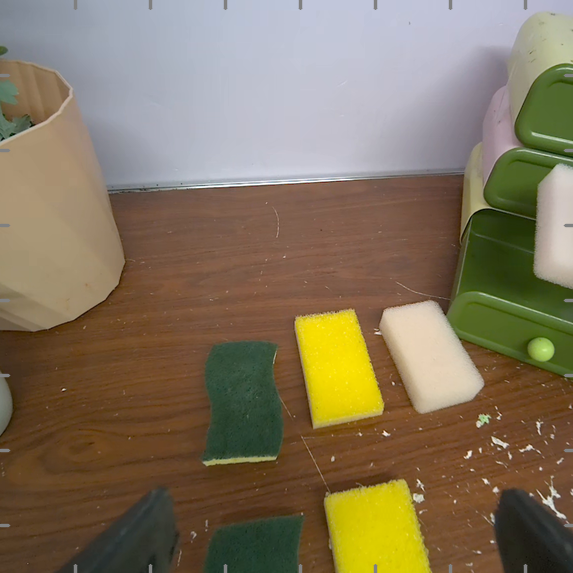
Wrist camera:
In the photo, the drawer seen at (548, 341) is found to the right of the gripper.
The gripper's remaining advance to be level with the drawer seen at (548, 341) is twenty-four centimetres.
